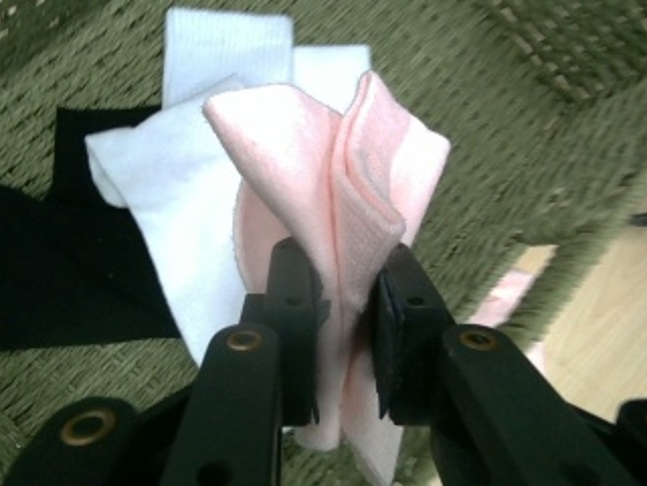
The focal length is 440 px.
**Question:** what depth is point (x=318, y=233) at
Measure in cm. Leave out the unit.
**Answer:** 9.6

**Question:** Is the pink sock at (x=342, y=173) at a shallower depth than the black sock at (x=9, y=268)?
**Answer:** Yes.

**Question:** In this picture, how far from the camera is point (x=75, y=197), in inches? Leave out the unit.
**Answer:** 8.2

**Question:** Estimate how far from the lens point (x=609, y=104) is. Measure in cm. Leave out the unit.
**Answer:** 26.3

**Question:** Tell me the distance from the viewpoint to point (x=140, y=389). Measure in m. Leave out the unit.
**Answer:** 0.218

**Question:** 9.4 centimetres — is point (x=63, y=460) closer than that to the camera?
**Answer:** Yes.

